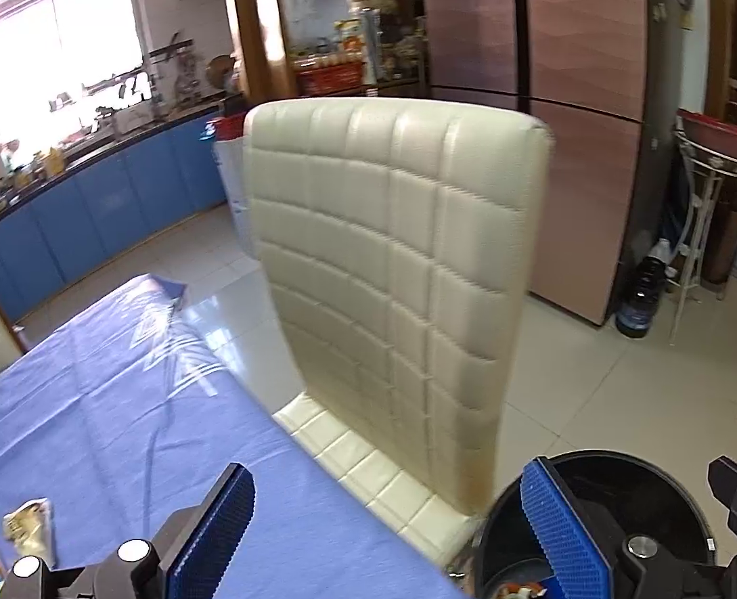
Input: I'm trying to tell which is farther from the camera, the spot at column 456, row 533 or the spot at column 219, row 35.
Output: The spot at column 219, row 35
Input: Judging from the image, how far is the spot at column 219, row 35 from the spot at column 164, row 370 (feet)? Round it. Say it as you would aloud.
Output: Twelve feet
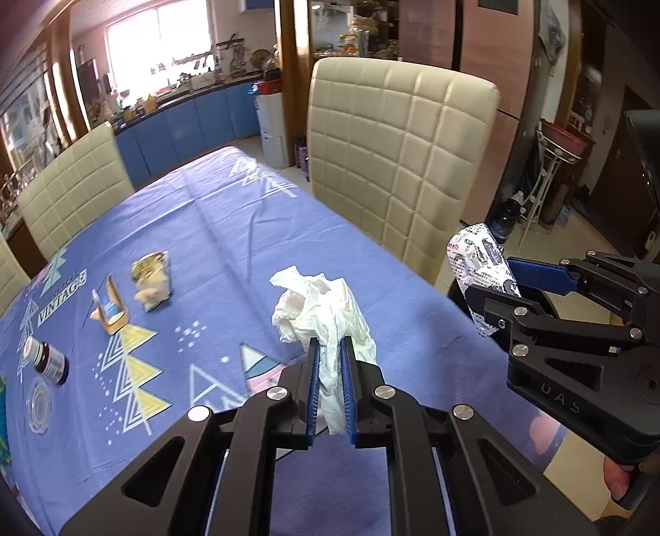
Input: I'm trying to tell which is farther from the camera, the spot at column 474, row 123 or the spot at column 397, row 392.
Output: The spot at column 474, row 123
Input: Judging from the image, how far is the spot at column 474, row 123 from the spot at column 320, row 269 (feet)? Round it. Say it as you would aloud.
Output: One foot
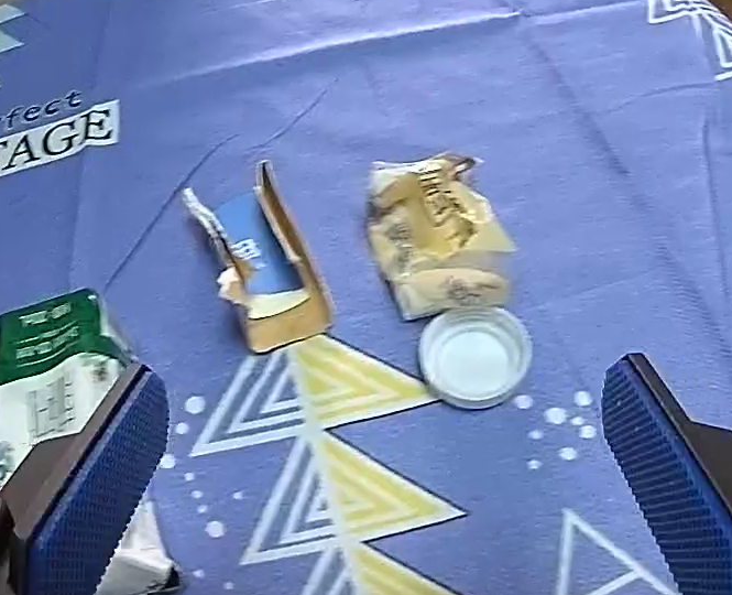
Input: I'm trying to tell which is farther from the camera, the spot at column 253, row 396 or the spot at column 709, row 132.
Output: The spot at column 709, row 132
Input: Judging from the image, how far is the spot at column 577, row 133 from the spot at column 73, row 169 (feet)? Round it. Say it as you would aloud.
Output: One foot
